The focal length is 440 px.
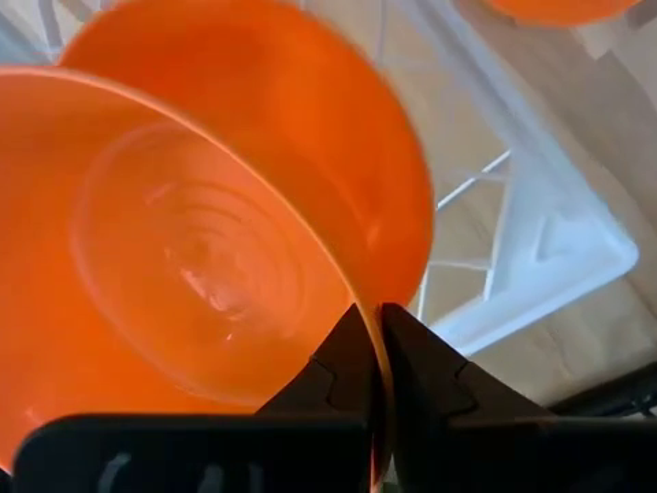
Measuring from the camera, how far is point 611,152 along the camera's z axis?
0.27 meters

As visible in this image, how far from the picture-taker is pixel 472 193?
30.4cm

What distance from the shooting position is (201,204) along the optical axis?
136mm

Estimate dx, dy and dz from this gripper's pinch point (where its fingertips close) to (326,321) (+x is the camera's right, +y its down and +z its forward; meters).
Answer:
(-0.014, 0.002, 0.025)

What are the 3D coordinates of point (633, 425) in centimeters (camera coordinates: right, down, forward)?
(2.5, 1.4, 3.4)

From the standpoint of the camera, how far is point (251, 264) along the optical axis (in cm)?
14.0

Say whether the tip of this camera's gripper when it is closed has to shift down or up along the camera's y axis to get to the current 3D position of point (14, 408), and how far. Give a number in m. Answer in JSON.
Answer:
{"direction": "down", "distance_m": 0.028}

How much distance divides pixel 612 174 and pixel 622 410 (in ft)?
0.62

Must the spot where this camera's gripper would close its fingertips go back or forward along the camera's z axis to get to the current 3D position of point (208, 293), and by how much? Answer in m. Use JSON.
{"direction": "forward", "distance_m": 0.039}

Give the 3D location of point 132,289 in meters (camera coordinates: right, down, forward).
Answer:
(-0.065, 0.014, 0.149)

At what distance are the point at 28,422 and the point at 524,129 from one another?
0.581 ft

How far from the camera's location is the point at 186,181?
13.3 cm

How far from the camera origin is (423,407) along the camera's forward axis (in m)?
0.07

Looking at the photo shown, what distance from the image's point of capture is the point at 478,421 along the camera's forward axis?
55mm

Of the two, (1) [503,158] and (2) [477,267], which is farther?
(2) [477,267]

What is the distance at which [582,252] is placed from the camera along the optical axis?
0.15 metres

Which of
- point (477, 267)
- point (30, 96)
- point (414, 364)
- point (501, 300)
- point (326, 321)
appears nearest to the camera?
point (414, 364)

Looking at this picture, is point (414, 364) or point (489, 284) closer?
point (414, 364)

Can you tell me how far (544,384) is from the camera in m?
0.36

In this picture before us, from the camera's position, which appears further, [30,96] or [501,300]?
[501,300]

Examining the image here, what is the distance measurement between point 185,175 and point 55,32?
0.918 feet

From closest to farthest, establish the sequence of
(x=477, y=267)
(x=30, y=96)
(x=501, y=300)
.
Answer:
(x=30, y=96)
(x=501, y=300)
(x=477, y=267)

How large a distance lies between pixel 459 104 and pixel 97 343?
9.54 inches

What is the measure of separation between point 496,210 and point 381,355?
0.25m

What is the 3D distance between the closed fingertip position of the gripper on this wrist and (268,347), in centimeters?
5.1

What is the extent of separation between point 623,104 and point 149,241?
0.905 ft

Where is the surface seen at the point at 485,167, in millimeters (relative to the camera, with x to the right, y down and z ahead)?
(106, -53, 295)
